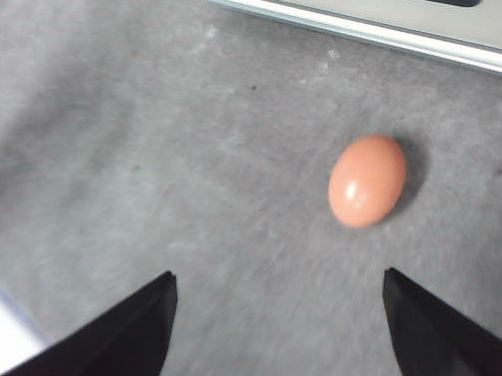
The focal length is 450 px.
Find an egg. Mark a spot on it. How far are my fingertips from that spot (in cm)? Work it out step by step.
Where the fingertips would meet: pixel (282, 284), depth ~ 12.3 cm
Egg: pixel (369, 170), depth ~ 26.5 cm
Ahead = object depth - fingertip depth = 26.5 - 12.3 = 14.2 cm
Right of the fingertips ~ 5.2 cm
Down from the fingertips ~ -3.3 cm
Straight-line distance = sqrt(ahead**2 + right**2 + down**2) = sqrt(14.2**2 + 5.2**2 + (-3.3)**2) = 15.5 cm
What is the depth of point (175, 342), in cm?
32.0
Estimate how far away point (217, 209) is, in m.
0.342
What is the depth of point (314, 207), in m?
0.311
